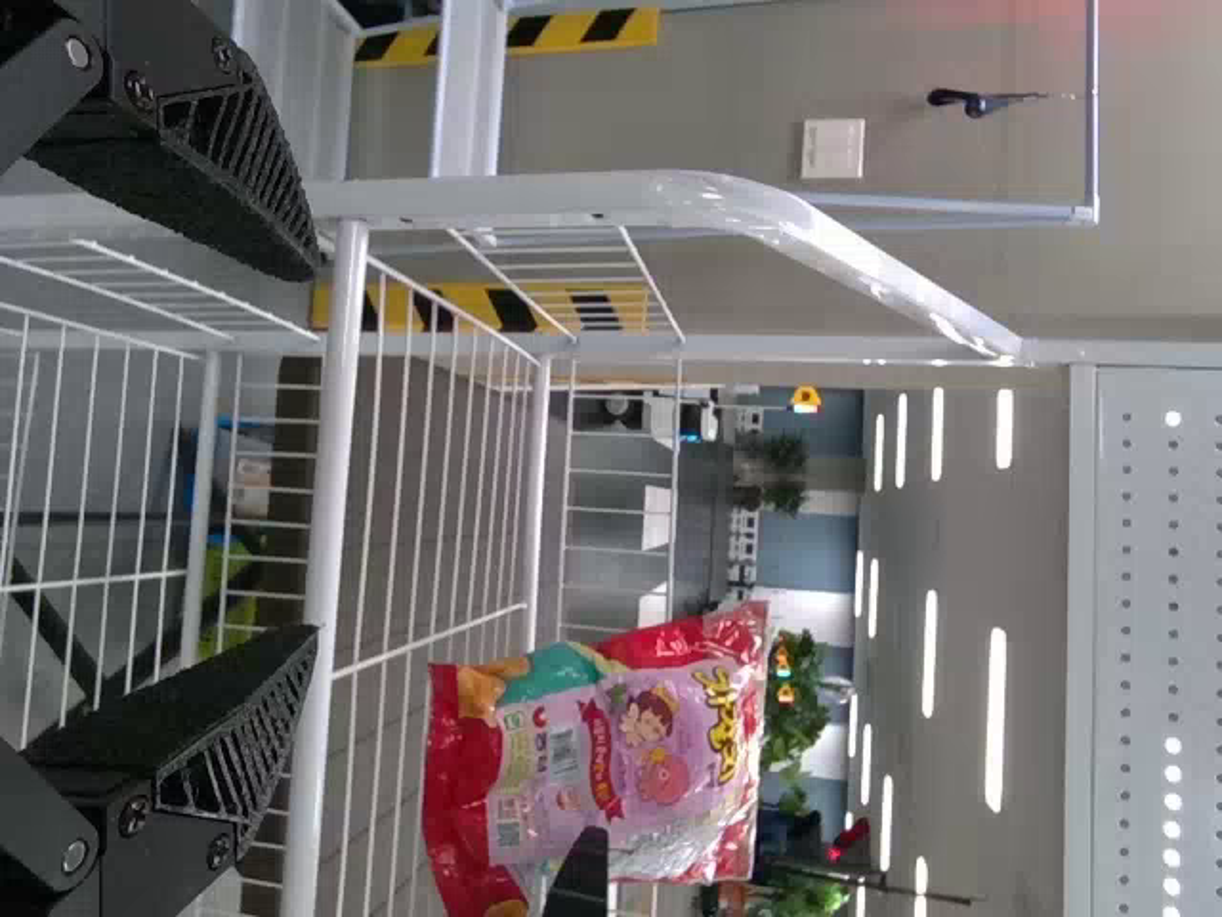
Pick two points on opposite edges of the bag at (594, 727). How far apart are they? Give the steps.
Real span ~ 13.1 cm
Edges: (580, 644), (620, 880)
Span in pixels = sqrt((620 - 580)**2 + (880 - 644)**2) = 239 px
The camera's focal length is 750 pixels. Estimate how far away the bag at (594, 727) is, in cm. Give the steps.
Distance = focal length * real span / span in pixels = 750 * 13.1 / 239 = 41.1 cm
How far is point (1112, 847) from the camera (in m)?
0.437
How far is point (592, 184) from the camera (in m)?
0.265
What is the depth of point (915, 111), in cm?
147.3
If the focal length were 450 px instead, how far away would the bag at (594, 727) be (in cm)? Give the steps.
Distance = focal length * real span / span in pixels = 450 * 13.1 / 239 = 24.7 cm
